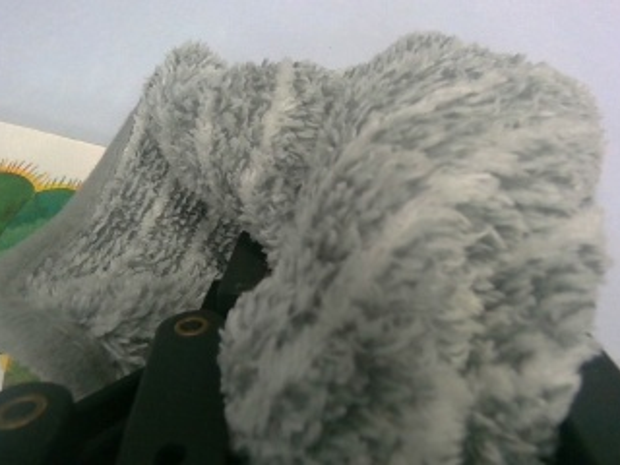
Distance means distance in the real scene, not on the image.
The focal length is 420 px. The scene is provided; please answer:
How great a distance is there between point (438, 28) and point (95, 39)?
12.8 cm

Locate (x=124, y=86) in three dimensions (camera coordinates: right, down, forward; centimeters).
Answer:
(-6.4, -5.1, 14.6)

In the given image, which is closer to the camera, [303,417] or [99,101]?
[303,417]

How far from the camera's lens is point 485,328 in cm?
5.7

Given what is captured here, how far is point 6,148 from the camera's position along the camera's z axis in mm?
120

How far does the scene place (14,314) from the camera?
9.9cm

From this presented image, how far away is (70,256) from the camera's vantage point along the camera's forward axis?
10.5 cm

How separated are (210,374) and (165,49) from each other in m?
0.129

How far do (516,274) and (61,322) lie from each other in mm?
100

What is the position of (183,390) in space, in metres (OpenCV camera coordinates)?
(-0.019, 0.023, 0.062)

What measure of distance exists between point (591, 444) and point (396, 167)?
0.043 m

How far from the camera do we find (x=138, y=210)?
11.0 centimetres

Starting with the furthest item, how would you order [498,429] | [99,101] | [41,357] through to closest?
[99,101]
[41,357]
[498,429]

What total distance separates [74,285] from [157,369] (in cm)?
5.2

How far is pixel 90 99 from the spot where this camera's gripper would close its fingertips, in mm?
103

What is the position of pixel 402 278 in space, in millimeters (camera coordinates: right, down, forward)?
(12, 6, 56)

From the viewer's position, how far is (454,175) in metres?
0.060

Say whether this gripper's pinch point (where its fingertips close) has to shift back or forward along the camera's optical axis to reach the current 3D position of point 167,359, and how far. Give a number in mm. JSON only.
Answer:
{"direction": "back", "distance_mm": 44}

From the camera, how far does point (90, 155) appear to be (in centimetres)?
11.6

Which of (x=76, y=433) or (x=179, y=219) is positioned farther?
(x=179, y=219)

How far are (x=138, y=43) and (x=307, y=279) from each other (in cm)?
13.2

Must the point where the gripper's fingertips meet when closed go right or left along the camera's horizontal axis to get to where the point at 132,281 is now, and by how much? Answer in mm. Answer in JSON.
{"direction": "left", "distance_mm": 53}

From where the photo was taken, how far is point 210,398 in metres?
0.061

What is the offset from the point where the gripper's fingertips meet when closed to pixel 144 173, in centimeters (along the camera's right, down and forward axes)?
(-5.3, -2.2, 0.0)

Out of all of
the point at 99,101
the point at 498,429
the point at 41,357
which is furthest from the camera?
the point at 99,101

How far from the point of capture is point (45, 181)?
11.8 centimetres
